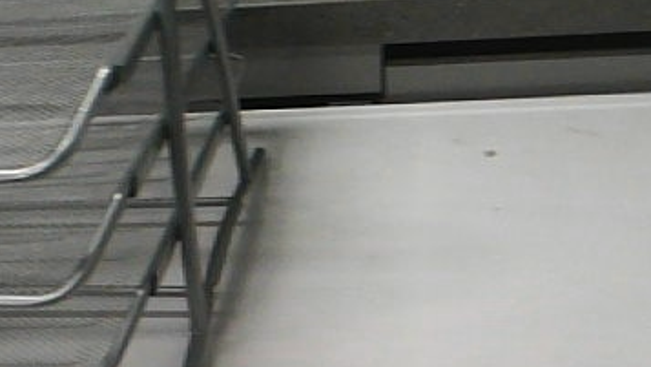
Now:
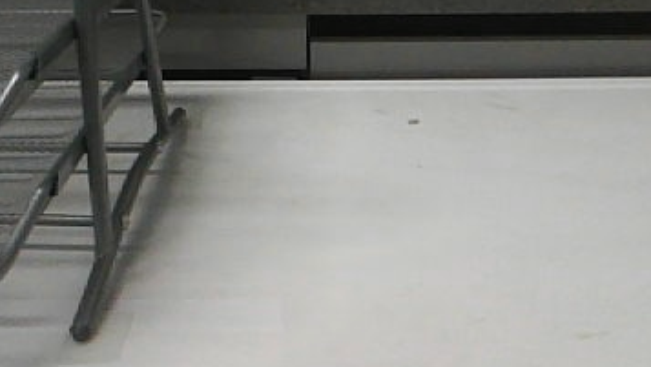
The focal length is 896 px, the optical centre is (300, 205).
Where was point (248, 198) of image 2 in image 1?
[330, 251]
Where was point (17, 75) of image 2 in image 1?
[117, 195]
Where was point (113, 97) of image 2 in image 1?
[199, 170]
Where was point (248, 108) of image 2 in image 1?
[326, 141]
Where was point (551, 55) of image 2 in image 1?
[632, 71]
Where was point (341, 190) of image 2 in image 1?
[421, 241]
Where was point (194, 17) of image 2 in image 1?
[270, 49]
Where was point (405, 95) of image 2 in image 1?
[482, 121]
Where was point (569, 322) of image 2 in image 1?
out of view
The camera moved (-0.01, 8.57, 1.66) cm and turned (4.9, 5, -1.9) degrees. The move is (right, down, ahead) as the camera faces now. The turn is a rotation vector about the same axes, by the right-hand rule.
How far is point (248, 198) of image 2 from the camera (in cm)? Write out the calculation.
In image 1: (330, 251)
Lens distortion: small
Corrected for the turn = (330, 251) rotated by (-4.9, -5, 1.9) degrees = (249, 328)
Shift in y = 328 - 198 = 130 px
Pixels from centre = 328 - 205 = 123 px
Depth = (focal length * move down - pixels from centre * move ahead) / shift = (896 * 8.57 - 123 * 1.66) / 130 = (7678.72 - 204.18) / 130 = 7474.54 / 130 = 57.5 cm
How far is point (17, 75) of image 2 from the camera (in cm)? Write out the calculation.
In image 1: (117, 195)
Lens distortion: small
Corrected for the turn = (117, 195) rotated by (-4.9, -5, 1.9) degrees = (32, 265)
Shift in y = 265 - 75 = 190 px
Pixels from centre = 265 - 205 = 60 px
Depth = (focal length * move down - pixels from centre * move ahead) / shift = (896 * 8.57 - 60 * 1.66) / 190 = (7678.72 - 99.6) / 190 = 7579.12 / 190 = 39.9 cm
